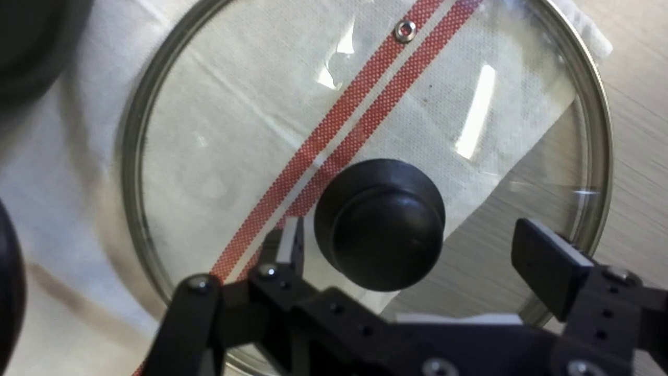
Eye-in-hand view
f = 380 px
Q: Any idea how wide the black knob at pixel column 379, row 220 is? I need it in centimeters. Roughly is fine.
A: Approximately 6 centimetres
